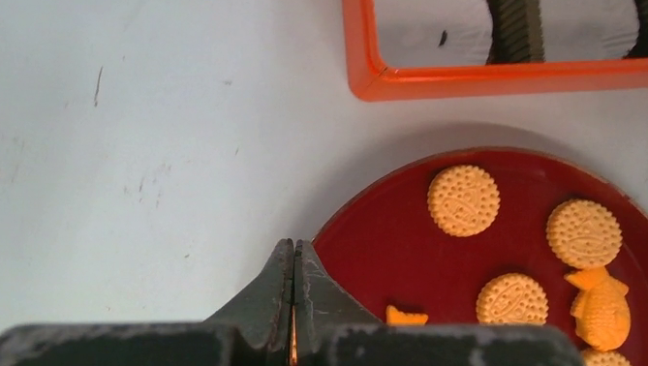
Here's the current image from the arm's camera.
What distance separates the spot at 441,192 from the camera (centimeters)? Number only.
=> 28.0
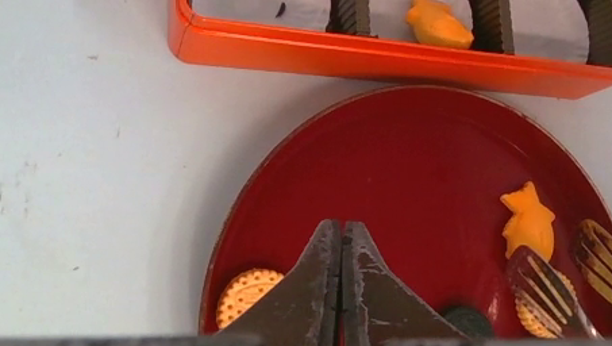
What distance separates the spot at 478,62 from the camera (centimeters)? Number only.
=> 35.5
